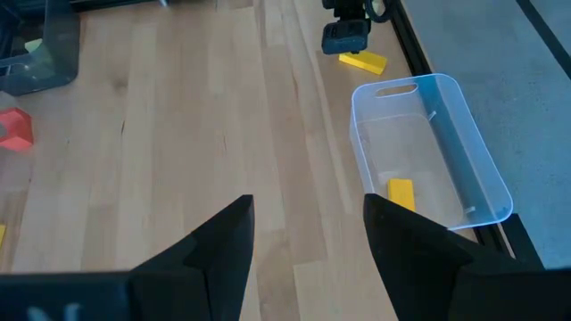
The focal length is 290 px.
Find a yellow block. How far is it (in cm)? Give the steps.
Pixel: (401, 191)
Edge pixels: (388, 196), (413, 193)
Size in the image = sqrt((413 - 388)^2 + (196 - 193)^2) = 25 px
Actual size ≈ 3.3 cm
Depth = focal length * actual size / size in the image = 290 * 3.3 / 25 = 38.3 cm
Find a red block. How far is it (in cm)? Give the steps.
Pixel: (16, 141)
Edge pixels: (16, 108), (16, 151)
Size in the image = 151 - 108 = 43 px
Actual size ≈ 6.8 cm
Depth = focal length * actual size / size in the image = 290 * 6.8 / 43 = 45.9 cm
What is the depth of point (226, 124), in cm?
45.8
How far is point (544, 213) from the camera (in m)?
1.128
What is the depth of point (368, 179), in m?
0.371
